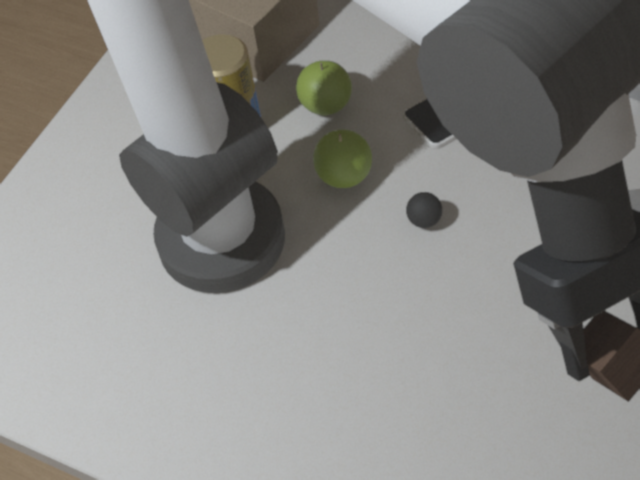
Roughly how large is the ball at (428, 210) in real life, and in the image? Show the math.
Actual span ≈ 3.9 cm
Opposite edges: (406, 210), (442, 210)
Span in the image = 442 - 406 = 36 px
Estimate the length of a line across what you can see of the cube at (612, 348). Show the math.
Actual span ≈ 5.3 cm
Opposite edges: (612, 314), (612, 391)
Span in the image = 391 - 314 = 77 px
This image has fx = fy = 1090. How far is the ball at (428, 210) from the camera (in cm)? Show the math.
Depth = focal length × actual span / span in the image = 1090 × 3.9 / 36 = 118.1 cm
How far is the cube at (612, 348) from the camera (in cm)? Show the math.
Depth = focal length × actual span / span in the image = 1090 × 5.3 / 77 = 75.0 cm
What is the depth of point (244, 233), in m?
1.155
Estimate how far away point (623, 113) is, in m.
0.653
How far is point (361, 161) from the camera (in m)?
1.198
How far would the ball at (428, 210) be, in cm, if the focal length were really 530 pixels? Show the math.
Depth = focal length × actual span / span in the image = 530 × 3.9 / 36 = 57.4 cm
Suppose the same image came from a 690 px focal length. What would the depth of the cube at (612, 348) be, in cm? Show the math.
Depth = focal length × actual span / span in the image = 690 × 5.3 / 77 = 47.5 cm
